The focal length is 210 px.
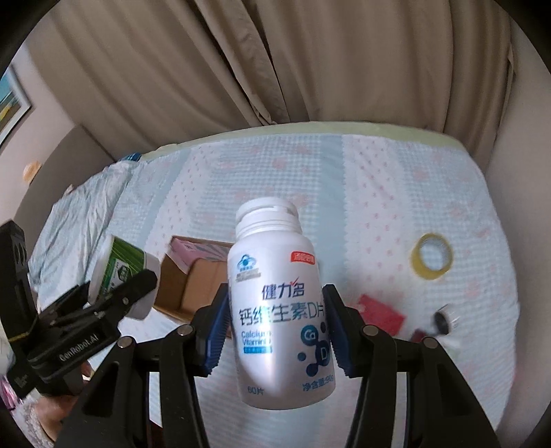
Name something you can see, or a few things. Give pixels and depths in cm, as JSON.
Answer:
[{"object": "yellow tape roll", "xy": [432, 260], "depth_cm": 33.9}, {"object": "open cardboard box", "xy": [193, 279], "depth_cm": 43.7}, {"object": "red flat packet", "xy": [379, 312], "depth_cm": 30.0}, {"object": "pink carton", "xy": [203, 250], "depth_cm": 41.1}, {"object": "patterned bedspread", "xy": [379, 193], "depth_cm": 43.5}, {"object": "white calcium vitamin bottle", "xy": [276, 310], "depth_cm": 8.8}]

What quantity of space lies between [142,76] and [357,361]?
0.961m

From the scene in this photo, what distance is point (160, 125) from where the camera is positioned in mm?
749

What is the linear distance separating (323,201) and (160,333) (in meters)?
0.481

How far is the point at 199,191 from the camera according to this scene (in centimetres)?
57.3

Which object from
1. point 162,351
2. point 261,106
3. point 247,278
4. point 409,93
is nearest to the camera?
point 162,351

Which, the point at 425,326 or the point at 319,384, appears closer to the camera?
the point at 319,384

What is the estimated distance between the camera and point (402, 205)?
408mm

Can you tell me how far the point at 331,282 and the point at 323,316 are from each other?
299mm

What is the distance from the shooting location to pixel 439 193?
1.291 ft

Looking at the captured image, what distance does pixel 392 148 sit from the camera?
0.482 metres

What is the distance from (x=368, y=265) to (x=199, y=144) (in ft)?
2.250

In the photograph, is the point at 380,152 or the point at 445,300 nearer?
the point at 445,300

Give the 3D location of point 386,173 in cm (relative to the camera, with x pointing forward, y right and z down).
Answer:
(45.4, 27.8, -15.4)

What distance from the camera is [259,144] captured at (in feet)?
1.982

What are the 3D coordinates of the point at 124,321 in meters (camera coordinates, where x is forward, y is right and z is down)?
(0.429, -0.405, 0.232)

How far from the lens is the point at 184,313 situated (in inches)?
16.01

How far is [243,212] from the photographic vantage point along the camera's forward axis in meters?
0.124
